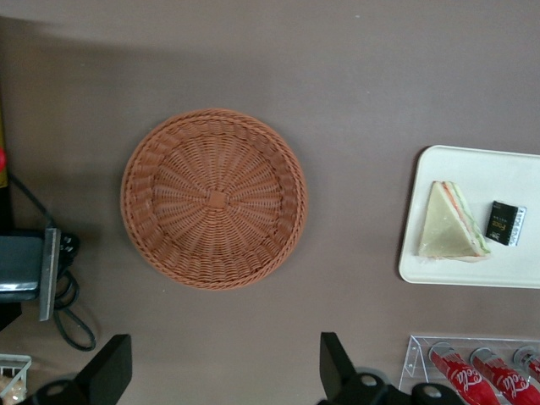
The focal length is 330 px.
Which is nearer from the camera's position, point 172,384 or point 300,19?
point 300,19

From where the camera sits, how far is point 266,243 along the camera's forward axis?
1.881 feet

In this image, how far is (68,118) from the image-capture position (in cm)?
53.0

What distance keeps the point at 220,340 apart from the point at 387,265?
1.169 feet

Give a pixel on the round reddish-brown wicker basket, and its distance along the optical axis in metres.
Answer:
[214, 197], 0.564 metres

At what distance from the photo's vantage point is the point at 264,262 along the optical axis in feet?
1.834

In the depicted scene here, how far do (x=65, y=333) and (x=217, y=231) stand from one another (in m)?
0.342

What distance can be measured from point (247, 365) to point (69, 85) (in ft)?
1.953

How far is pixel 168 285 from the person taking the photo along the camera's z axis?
23.74 inches

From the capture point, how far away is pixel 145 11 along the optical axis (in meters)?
0.509

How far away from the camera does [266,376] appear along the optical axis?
663mm

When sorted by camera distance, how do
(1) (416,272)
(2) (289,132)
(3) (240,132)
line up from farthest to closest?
(1) (416,272)
(2) (289,132)
(3) (240,132)

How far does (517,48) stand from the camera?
22.45 inches

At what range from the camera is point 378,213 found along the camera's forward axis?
61.2 cm

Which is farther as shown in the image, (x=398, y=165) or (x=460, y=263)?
(x=460, y=263)

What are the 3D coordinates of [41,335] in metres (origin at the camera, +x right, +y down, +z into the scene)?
(-0.420, 0.246, 0.601)

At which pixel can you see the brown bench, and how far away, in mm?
[338,75], 554 mm

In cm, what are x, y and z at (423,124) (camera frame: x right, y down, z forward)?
(27.5, -14.0, 58.4)

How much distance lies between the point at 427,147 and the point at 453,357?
43.1 centimetres
